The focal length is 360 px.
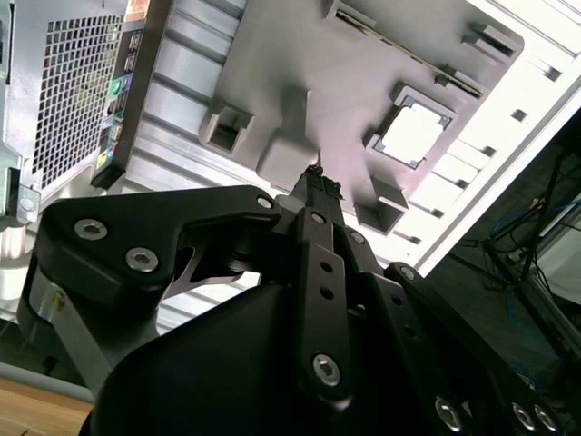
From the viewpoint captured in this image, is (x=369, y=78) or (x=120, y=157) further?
(x=120, y=157)

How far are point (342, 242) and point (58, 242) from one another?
0.270 feet

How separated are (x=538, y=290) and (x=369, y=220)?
3.206 feet

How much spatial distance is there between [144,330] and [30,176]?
19.8cm

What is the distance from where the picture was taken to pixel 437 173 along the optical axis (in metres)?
0.36

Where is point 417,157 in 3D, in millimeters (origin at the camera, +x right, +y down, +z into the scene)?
(118, -54, 331)

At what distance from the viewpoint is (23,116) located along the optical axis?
0.602ft

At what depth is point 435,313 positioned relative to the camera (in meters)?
0.10

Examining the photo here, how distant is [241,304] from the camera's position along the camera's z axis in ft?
0.25

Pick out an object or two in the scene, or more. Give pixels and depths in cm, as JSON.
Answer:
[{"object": "cpu", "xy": [413, 136], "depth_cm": 32.0}]

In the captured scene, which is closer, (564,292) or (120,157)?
(120,157)

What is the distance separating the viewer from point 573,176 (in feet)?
3.94

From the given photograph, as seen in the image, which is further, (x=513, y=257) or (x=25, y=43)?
(x=513, y=257)

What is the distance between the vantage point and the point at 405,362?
72 mm

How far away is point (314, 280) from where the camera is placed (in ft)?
0.28

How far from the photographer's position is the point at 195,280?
0.10m

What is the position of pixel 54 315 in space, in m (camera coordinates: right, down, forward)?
(-0.050, 0.021, 0.076)

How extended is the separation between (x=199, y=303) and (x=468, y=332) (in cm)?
41.4
